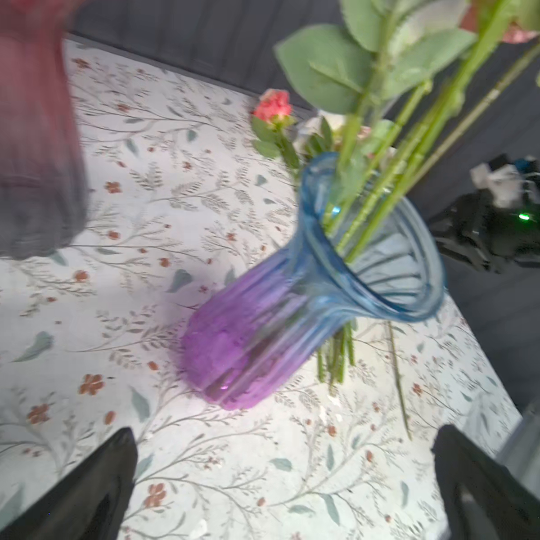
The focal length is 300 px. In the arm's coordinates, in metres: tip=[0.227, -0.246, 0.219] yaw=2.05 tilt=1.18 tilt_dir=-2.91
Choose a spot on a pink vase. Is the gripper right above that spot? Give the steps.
Pink vase: pixel (4, 164)
Going straight down, the gripper lands at: (146, 489)
Error right in the image: about -0.145 m
Error up in the image: about 0.150 m
Image right, in the arm's axes = (cos(yaw), sin(yaw)) = (cos(2.05), sin(2.05)) = (-0.461, 0.887)
Image up, in the arm's axes = (-sin(yaw), cos(yaw)) = (-0.887, -0.461)
Move = error right * image right + error up * image up = -0.145 * (-0.461, 0.887) + 0.150 * (-0.887, -0.461) = (-0.066, -0.198) m
Target = tip + move = (0.227, -0.246) + (-0.066, -0.198) = (0.161, -0.444) m
Distance to move = sqrt((-0.066)^2 + (-0.198)^2) = 0.209 m
Lined up (within 0.02 m)? 0.209 >= 0.02, so no
